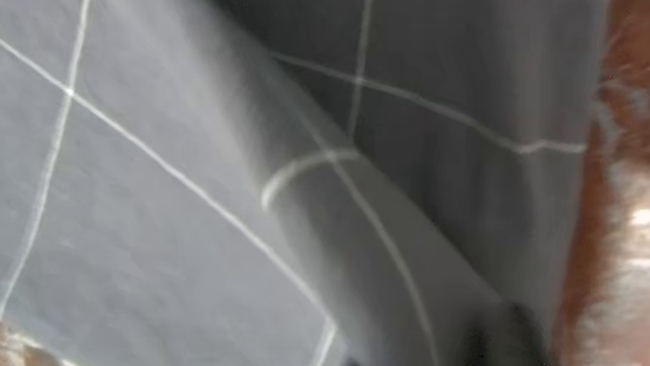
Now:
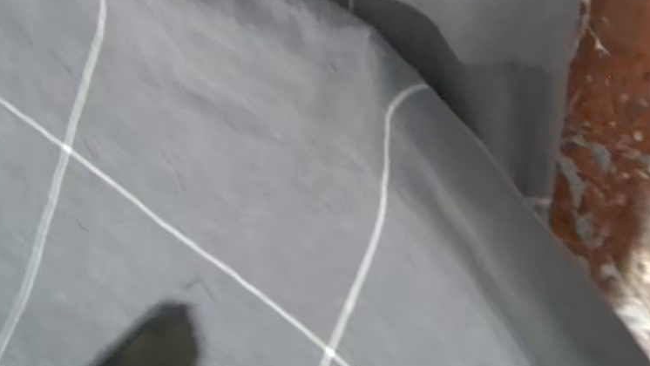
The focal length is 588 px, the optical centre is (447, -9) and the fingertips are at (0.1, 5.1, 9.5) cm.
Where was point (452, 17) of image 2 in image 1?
out of view
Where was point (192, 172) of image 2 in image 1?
[199, 117]
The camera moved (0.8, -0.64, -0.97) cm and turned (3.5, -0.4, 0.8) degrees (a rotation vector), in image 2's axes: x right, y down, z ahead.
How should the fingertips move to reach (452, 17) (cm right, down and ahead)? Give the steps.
Match in image 1: out of view, so can't triangulate
Depth ≈ 13.7 cm
Right of the camera = (x - centre x) × depth / focal length = (452 - 447) × 13.7 / 588 = 0.1 cm
Down from the camera = (y - centre y) × depth / focal length = (17 - (-9)) × 13.7 / 588 = 0.6 cm
Offset = (right, down, depth) - fingertips = (0.1, 0.6, 13.7) - (0.1, 5.1, 9.5) = (0.0, -4.5, 4.2) cm
Between the fingers? no
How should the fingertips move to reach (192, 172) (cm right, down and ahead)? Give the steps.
Match in image 1: (199, 117)
Lens distortion: small, but non-square pixels can throw off triangulation
Depth ≈ 15.8 cm
Right of the camera ≈ -6.9 cm
Down from the camera ≈ 4.5 cm
Offset = (right, down, depth) - fingertips = (-6.9, 4.5, 15.8) - (0.1, 5.1, 9.5) = (-7.0, -0.6, 6.3) cm
Between the fingers? no
